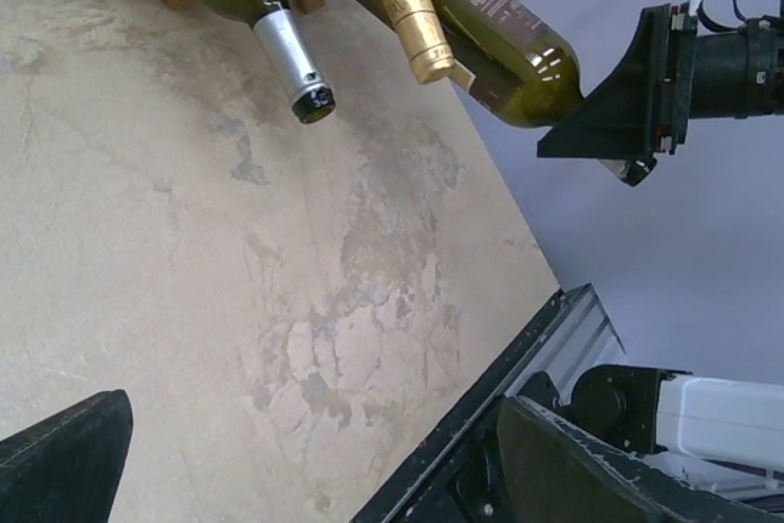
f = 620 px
Suppose the wine bottle at pixel <516, 72> gets nudged to the right in the picture; would it end up more centred?
no
If the wine bottle at pixel <516, 72> were stacked directly on top of the black cap at pixel <312, 107>, which way would the wine bottle at pixel <516, 72> have to shift sideways in the image: right or left?
left
